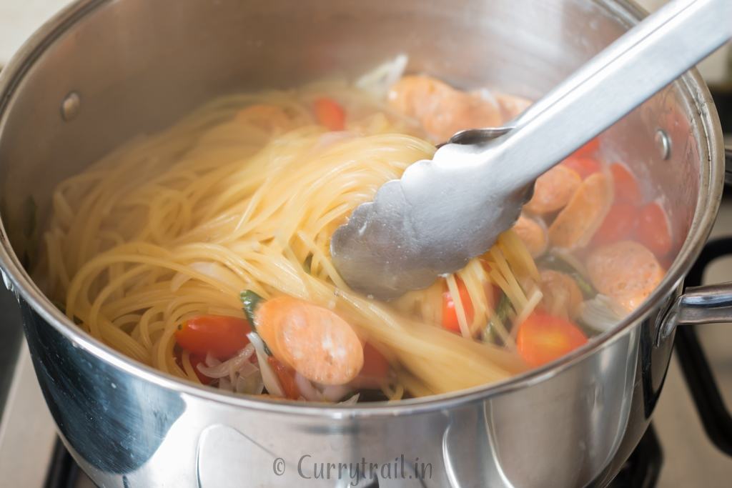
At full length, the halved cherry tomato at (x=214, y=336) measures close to 25 mm.
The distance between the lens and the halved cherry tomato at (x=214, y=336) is 390 mm.
